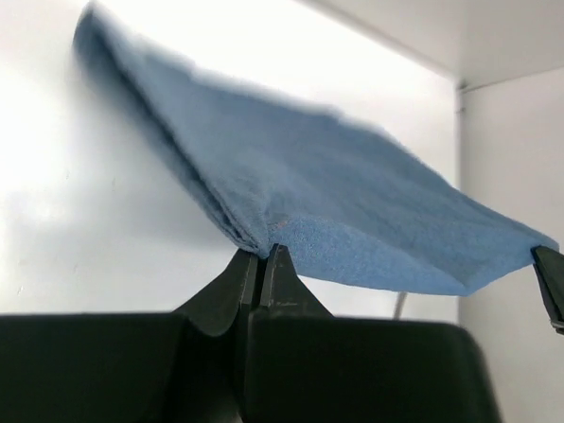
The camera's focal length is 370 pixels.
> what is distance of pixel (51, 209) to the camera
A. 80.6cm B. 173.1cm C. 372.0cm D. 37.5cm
D
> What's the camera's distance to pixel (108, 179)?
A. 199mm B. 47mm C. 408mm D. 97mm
C
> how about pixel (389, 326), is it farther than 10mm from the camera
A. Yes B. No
A
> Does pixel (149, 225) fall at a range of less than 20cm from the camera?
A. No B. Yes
A
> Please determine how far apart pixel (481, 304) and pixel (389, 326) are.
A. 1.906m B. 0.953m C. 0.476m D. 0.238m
B
